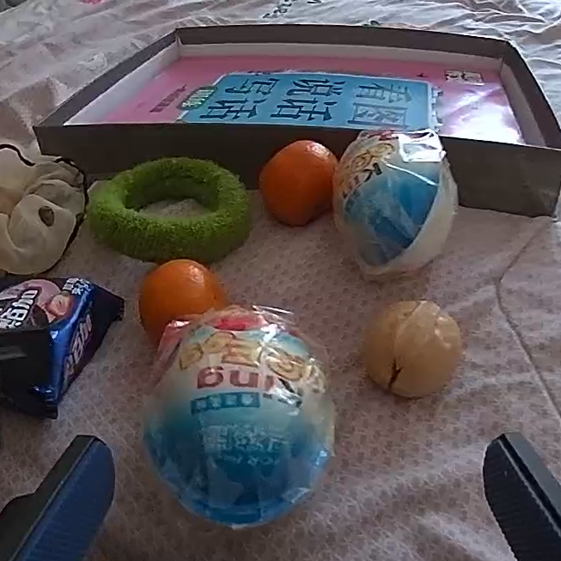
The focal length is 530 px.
> A person stands across from the camera looking straight at it. To that person, is the toy egg at (238, 411) on the right or left side of the blue snack packet at (76, 310)?
left
> If the robot exchanged the positions of the blue snack packet at (76, 310) and the toy egg at (238, 411), would the toy egg at (238, 411) appear on the left or right of the blue snack packet at (76, 310)?
left
> Does the blue snack packet at (76, 310) fail to be farther from the camera than the toy egg at (238, 411)?
no
> To blur out the part of the shallow brown box at (94, 128) for privacy, which half of the image can stay sharp, right or left?
right
> Sliding the shallow brown box at (94, 128) straight sideways out of the frame, which way is the shorter trip, right or left?
left
